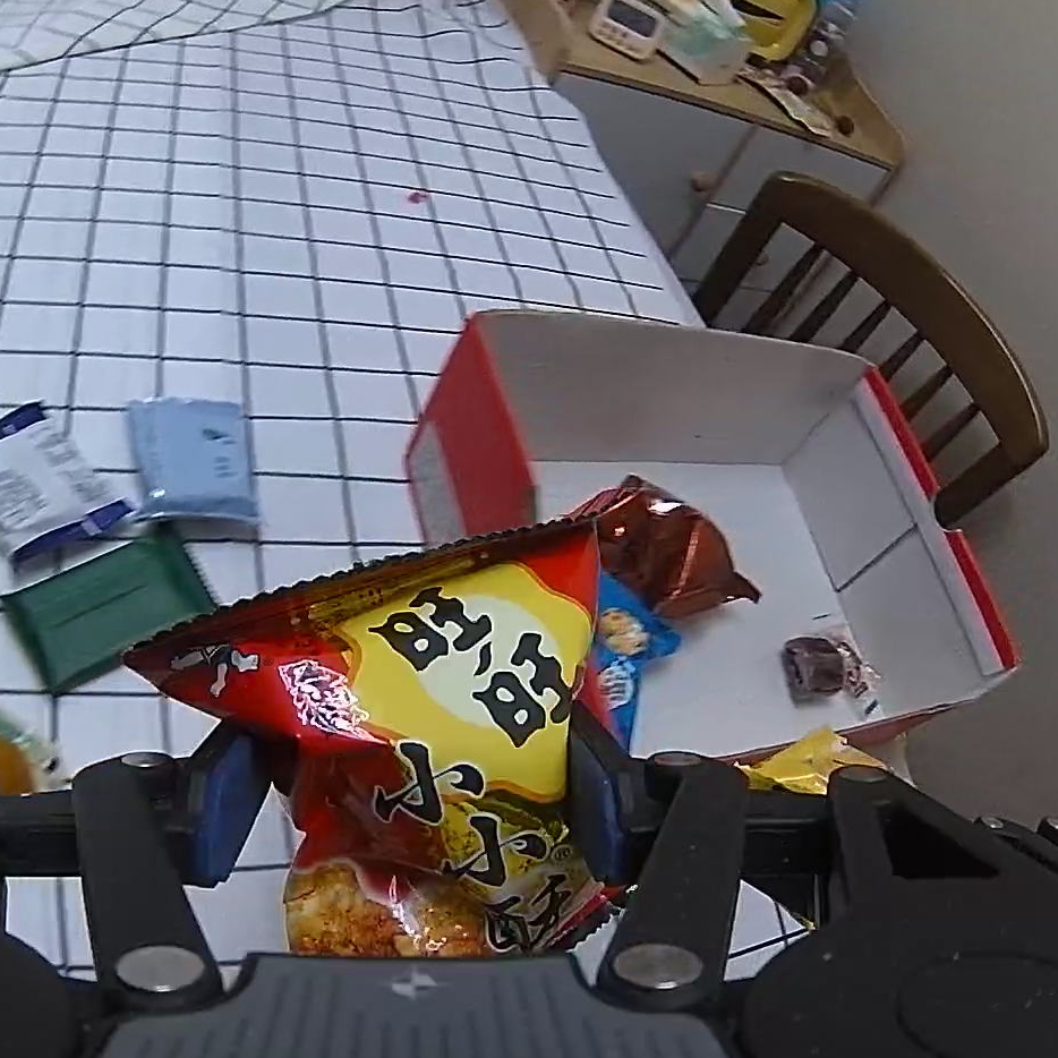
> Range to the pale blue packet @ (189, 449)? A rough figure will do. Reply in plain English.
In camera coordinates, the pale blue packet @ (189, 449) has a depth of 400mm.
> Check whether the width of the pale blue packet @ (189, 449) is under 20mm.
no
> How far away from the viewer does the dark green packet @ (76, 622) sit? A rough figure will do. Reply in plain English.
The dark green packet @ (76, 622) has a depth from the camera of 343mm.
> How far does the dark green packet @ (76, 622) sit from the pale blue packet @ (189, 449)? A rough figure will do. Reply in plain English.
The Euclidean distance from the pale blue packet @ (189, 449) to the dark green packet @ (76, 622) measures 103mm.
